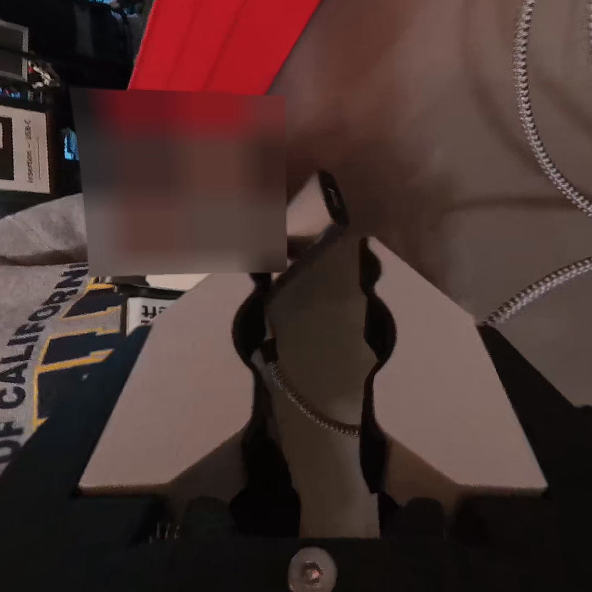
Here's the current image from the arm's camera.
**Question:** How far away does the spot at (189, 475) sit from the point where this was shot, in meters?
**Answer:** 0.067 meters

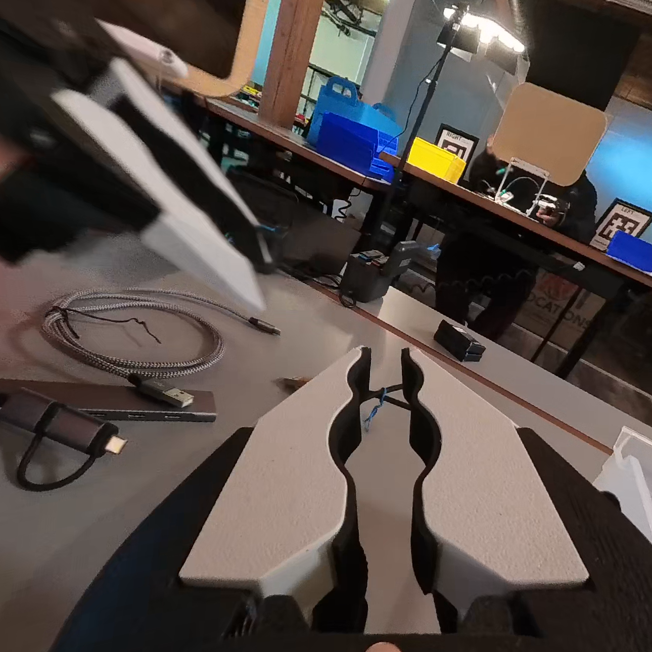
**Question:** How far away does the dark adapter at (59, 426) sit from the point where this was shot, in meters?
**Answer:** 0.202 meters

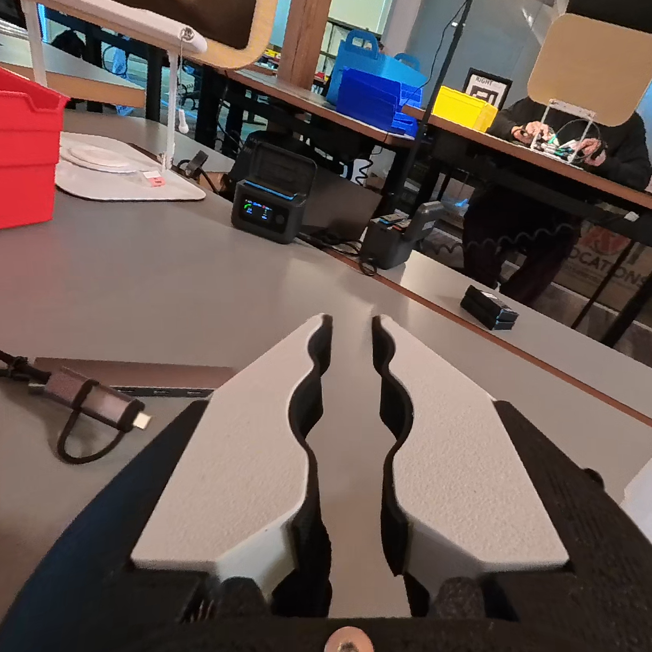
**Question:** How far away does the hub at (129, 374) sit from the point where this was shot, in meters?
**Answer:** 0.254 meters

